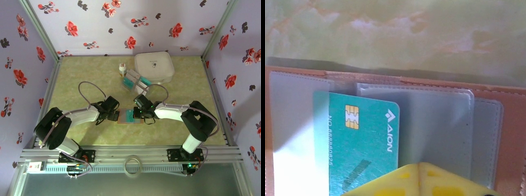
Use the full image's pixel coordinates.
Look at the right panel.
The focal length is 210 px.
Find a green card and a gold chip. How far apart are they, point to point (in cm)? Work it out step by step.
Green card: at (362, 147), depth ≈ 10.8 cm
Gold chip: at (352, 118), depth ≈ 10.8 cm
Offset in the image plane ≈ 1.6 cm
Depth offset = 10.8 - 10.8 = 0.0 cm
Distance = √(offset in the image plane² + depth offset²) = √(1.6² + 0.0²) = 1.6 cm
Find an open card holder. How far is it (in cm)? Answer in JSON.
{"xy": [518, 140], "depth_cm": 8.4}
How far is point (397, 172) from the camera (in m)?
0.081
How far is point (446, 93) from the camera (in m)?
0.092
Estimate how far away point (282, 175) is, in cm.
14.0
